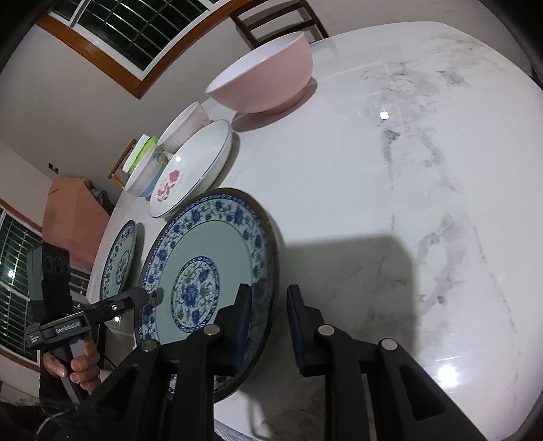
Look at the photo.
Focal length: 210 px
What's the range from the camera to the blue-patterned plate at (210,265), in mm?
About 177 millimetres
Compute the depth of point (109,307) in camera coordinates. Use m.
About 0.146 metres
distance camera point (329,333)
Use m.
About 0.073 metres
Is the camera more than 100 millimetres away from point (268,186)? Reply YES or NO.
YES
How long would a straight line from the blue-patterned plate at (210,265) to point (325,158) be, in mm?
About 135 millimetres
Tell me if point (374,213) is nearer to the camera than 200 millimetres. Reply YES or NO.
YES
